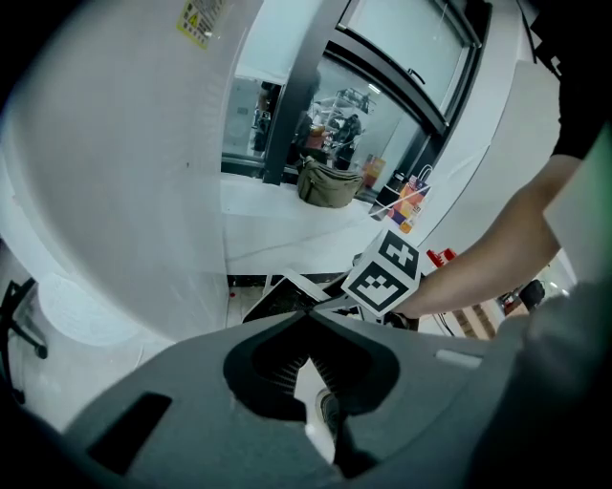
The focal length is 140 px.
[request] Could you estimate how far pixel (x=229, y=244) is from the camera?
[a] 44.0 centimetres
[b] 22.9 centimetres
[reply] a
[request] What depth does the camera see pixel (x=288, y=292) at?
[a] 35.1 centimetres
[b] 50.4 centimetres
[reply] b
[request] How far back from the lens is pixel (x=392, y=236)?
[a] 5.5 centimetres
[b] 16.4 centimetres
[c] 9.5 centimetres
[d] 28.2 centimetres
[reply] b
[request] the depth at pixel (x=367, y=151)?
[a] 84.8 centimetres
[b] 348.0 centimetres
[c] 171.8 centimetres
[reply] a
[request] Quick one: pixel (x=179, y=301) or pixel (x=303, y=232), which is farther out from the camera?
[a] pixel (x=303, y=232)
[b] pixel (x=179, y=301)
[reply] a
